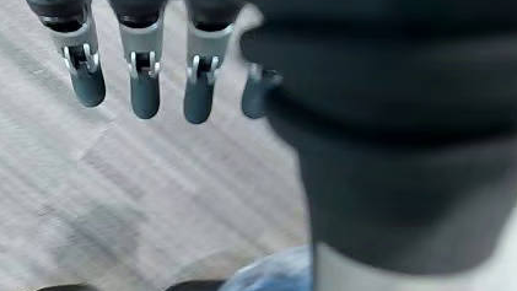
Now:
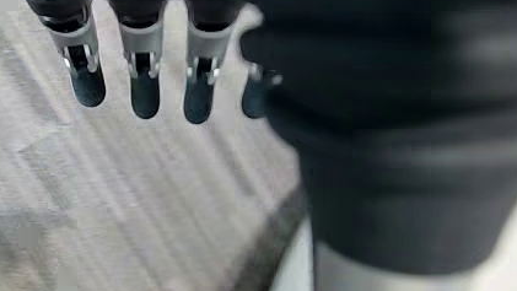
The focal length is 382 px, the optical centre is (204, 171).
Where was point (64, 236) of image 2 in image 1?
[147, 222]
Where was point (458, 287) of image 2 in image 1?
on the gripper
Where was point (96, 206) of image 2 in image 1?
[167, 187]
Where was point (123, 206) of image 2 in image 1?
[192, 179]
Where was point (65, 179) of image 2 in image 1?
[131, 171]
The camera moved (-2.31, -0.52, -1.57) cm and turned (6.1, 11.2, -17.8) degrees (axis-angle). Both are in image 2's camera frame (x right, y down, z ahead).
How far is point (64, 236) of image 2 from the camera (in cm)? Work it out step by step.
In image 1: (147, 222)
Lens distortion: small
Corrected for the turn = (147, 222) rotated by (-6.1, -11.2, 17.8) degrees = (46, 234)
Shift in x = 46 - 64 = -18 px
Pixels from centre = 46 - 204 = -158 px
Depth = (focal length * move right - pixels from centre * move ahead) / shift = (382 * (-2.31) - (-158) * (-1.57)) / (-18) = (-882.42 - 248.06) / (-18) = -1130.48 / (-18) = 62.8 cm
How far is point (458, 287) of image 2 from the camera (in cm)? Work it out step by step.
In image 1: it moves with the camera, so can't triangulate
Depth ≈ 6.5 cm
